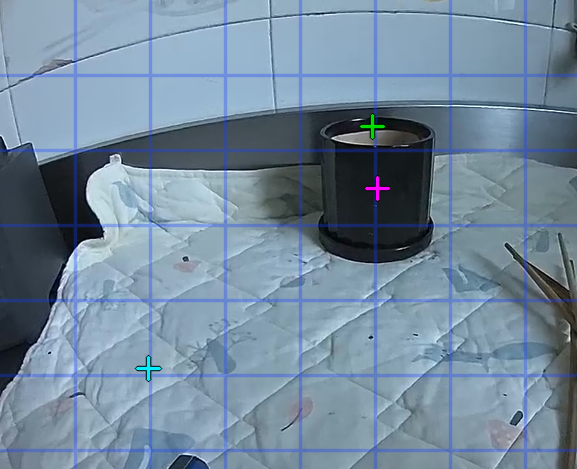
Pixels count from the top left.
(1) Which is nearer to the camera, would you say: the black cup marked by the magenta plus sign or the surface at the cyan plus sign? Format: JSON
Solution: {"result": "surface at the cyan plus sign"}
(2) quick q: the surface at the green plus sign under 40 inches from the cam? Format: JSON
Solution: {"result": true}
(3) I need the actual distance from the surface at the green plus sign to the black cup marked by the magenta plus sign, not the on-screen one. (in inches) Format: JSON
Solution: {"result_in": 4.0}
